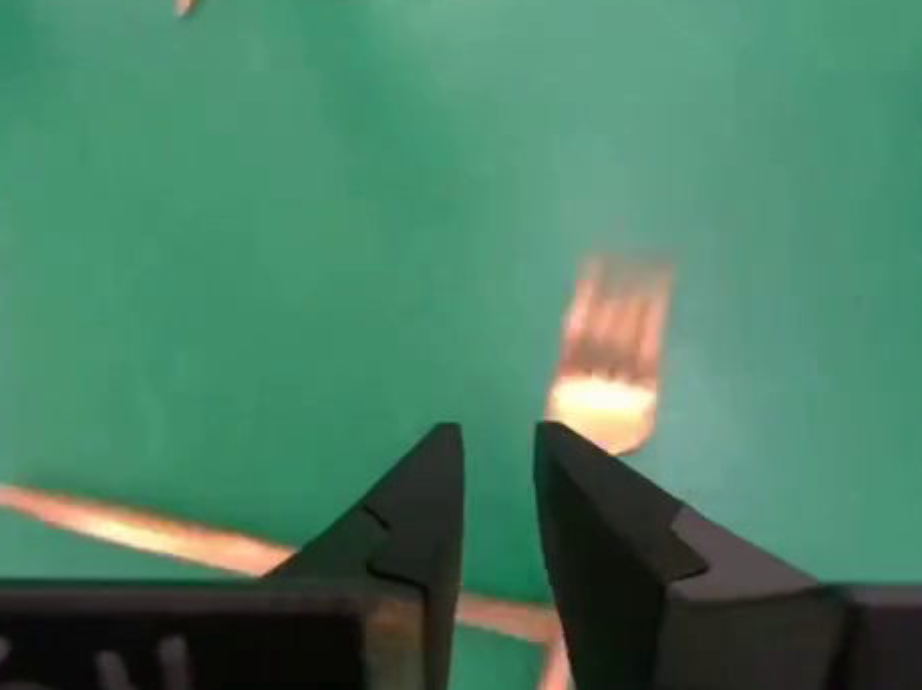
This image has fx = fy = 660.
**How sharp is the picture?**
Rather blurry

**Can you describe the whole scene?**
A dark gripper with two angled fingers is held over a plain green surface. A shiny copper or gold-coloured fork lies partly behind the right finger, and a long, thin piece of similar colour runs from the left edge behind the gripper. A small tip of something else shows at the top left.

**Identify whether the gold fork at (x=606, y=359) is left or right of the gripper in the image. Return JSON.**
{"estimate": "right"}

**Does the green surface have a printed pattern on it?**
No, the green surface looks plain, with only soft changes in shade.

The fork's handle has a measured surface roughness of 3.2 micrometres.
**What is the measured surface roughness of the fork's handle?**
The measured surface roughness of the fork's handle is 3.2 micrometres.

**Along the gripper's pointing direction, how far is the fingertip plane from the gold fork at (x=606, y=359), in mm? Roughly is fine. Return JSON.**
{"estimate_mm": 53}

